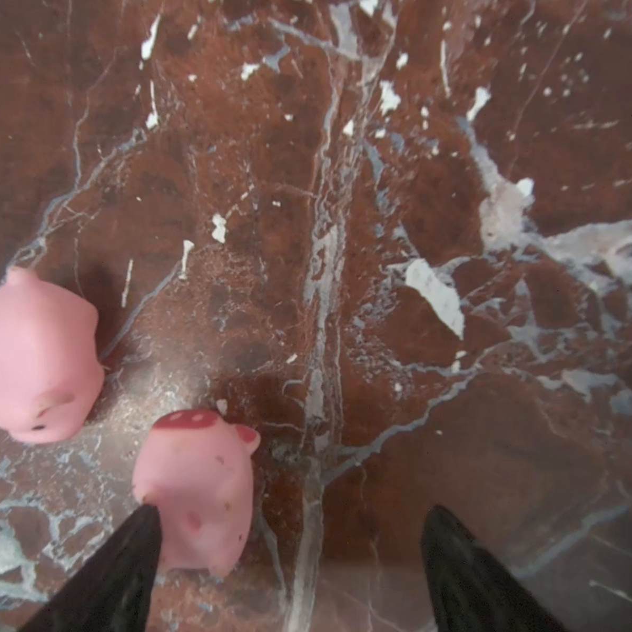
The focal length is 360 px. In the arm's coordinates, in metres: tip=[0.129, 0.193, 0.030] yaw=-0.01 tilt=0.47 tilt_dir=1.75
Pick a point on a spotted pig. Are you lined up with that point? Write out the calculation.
Spotted pig: pixel (196, 487)
Spot straight below the gripper: (290, 479)
Offset right in the picture: about -0.022 m
Offset up in the picture: about 0.010 m (measured in the arm's xy plane; from this camera angle, the point appears below the landing spot)
Picture right, in the arm's axes = (cos(yaw), sin(yaw)) = (cos(-0.01), sin(-0.01)) = (1.000, -0.010)
Picture up, in the arm's axes = (-sin(yaw), cos(yaw)) = (0.010, 1.000)
Move = offset right * picture right + offset up * picture up = -0.022 * (1.000, -0.010) + 0.010 * (0.010, 1.000) = (-0.022, 0.010) m
New position = tip + move = (0.129, 0.193) + (-0.022, 0.010) = (0.107, 0.203) m
Distance to move = sqrt((-0.022)^2 + 0.010^2) = 0.024 m
Lined up (within 0.02 m)? 0.024 >= 0.02, so no
